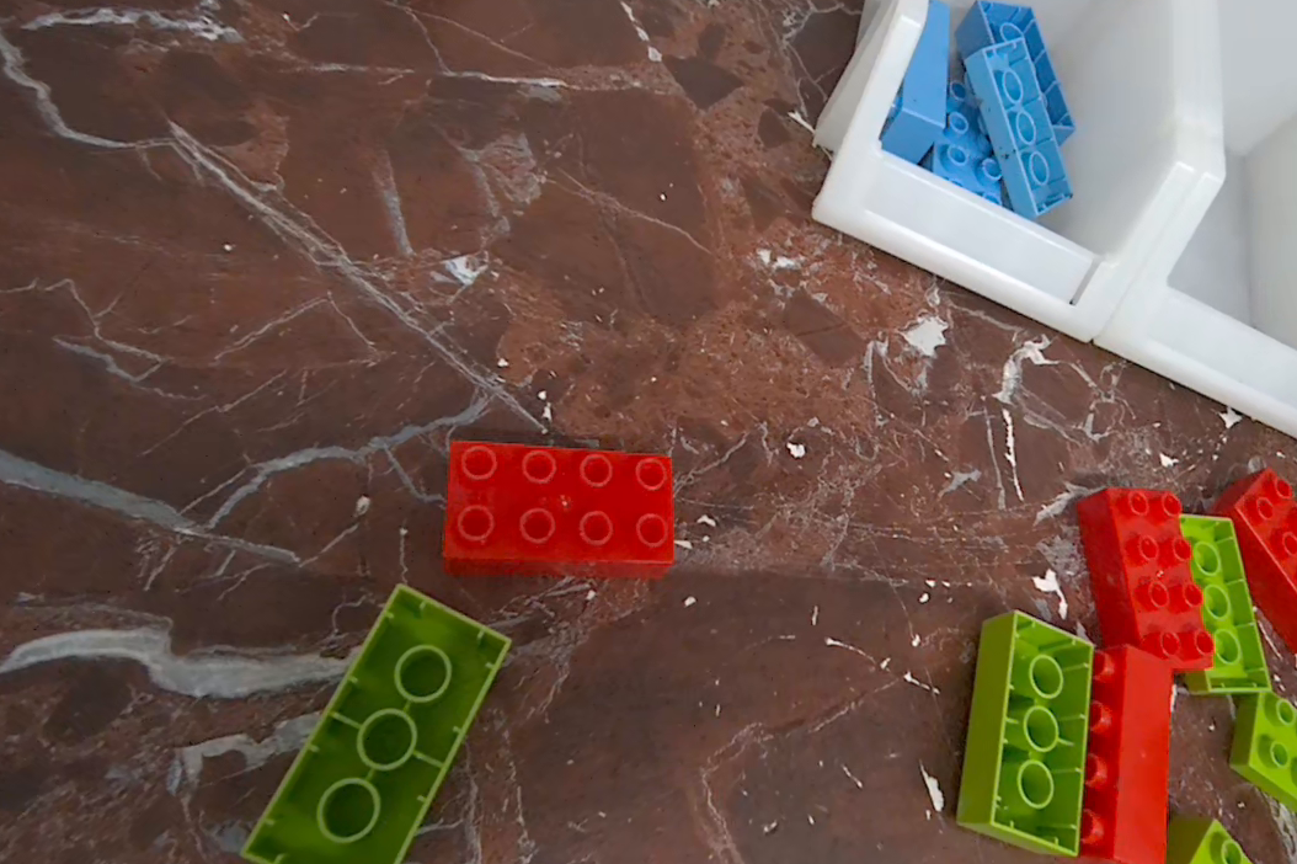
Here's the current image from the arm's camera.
> To get to the green brick seen at column 355, row 796, does the red lego seen at column 551, row 510 need to travel up or down in the frame?
Down.
> Should the red lego seen at column 551, row 510 go down or up in the frame in order to reach the lime green lego seen at column 1026, row 735?
Down.
> Would a finger opening of 3 inches be too small for the lime green lego seen at column 1026, row 735? (Y/N)
N.
> Taking the lime green lego seen at column 1026, row 735 as the fixed target, in which direction, right or left, must the green brick seen at column 355, row 796 travel within the frame?
Right.
> Is the red lego seen at column 551, row 510 more than 0.6 inches wide from edge to edge? (Y/N)
Y.
> To get to the red lego seen at column 551, row 510 in this view, which way must the lime green lego seen at column 1026, row 735 slide, left or right?
Left.
